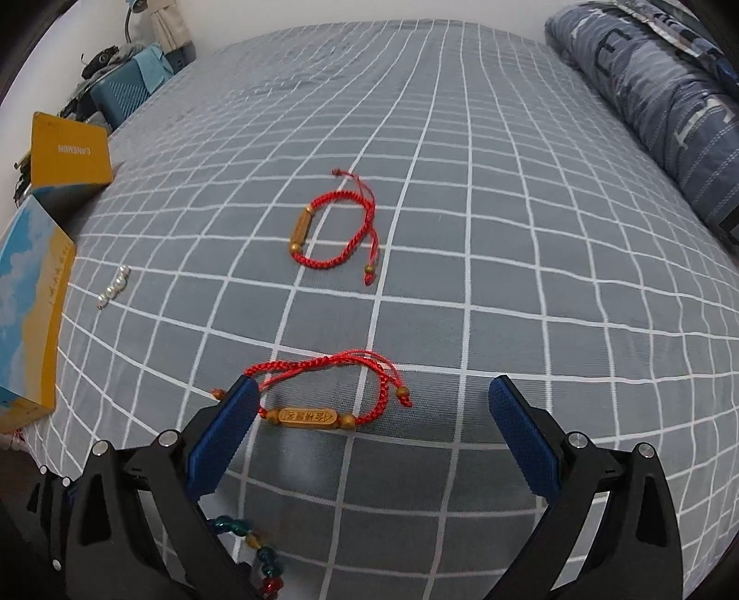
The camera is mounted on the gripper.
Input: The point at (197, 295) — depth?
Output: About 16.3 cm.
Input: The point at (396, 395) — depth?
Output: About 13.0 cm.
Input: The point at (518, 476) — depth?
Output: About 10.6 cm.
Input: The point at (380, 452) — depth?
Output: About 11.8 cm.
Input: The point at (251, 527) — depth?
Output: About 9.7 cm.
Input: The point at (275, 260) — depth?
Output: About 17.3 cm.
